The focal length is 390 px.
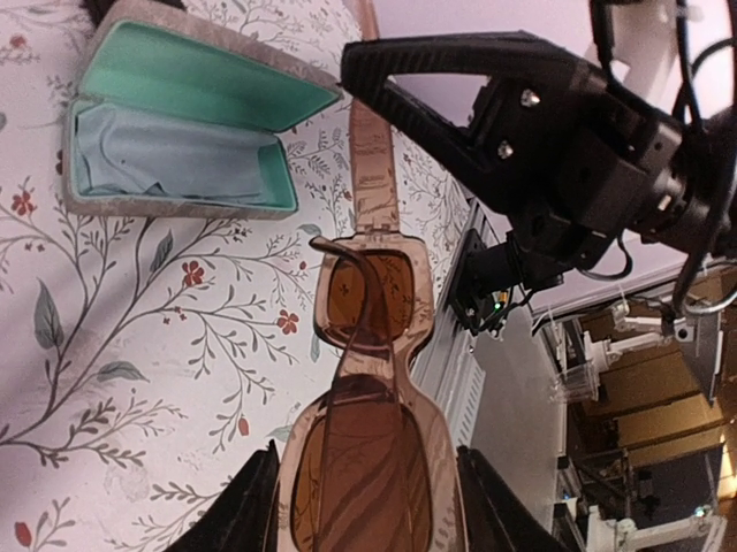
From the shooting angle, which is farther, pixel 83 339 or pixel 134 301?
pixel 134 301

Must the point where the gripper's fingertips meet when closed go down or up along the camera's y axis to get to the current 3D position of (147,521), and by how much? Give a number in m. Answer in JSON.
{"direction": "down", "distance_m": 0.066}

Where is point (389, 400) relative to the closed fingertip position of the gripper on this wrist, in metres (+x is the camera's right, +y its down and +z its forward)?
(0.007, -0.015, 0.012)

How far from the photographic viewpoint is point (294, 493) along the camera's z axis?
0.082 meters

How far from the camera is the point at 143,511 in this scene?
0.139 metres

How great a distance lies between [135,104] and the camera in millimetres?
182

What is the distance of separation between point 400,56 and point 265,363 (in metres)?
0.185

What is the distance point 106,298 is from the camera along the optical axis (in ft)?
0.536

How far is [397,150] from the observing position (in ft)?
1.620

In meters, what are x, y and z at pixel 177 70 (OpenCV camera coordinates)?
(-0.096, -0.103, 0.168)

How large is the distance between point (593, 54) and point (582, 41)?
1.709 feet

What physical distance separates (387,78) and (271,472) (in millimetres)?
120

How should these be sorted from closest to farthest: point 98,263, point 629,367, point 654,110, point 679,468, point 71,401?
point 654,110 < point 71,401 < point 98,263 < point 679,468 < point 629,367

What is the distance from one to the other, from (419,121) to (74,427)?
18.9 cm

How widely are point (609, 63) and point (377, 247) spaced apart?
0.407 ft

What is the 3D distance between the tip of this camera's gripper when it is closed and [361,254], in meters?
0.091

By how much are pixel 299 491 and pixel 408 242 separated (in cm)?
11.2

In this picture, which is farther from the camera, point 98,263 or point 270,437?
point 270,437

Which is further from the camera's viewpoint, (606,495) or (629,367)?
(629,367)

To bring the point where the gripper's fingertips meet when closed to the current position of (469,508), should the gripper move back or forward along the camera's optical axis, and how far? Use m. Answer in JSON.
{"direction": "back", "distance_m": 0.025}

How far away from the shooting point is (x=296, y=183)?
0.309m

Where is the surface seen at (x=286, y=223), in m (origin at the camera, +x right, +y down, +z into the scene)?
(-0.058, -0.035, 0.284)

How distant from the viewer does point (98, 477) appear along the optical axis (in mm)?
130

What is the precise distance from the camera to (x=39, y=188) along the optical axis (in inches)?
5.74

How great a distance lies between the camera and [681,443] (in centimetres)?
335.2

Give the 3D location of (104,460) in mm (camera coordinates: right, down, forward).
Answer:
(-117, 85, 135)

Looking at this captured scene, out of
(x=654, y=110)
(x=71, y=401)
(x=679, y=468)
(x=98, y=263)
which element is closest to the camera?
(x=654, y=110)
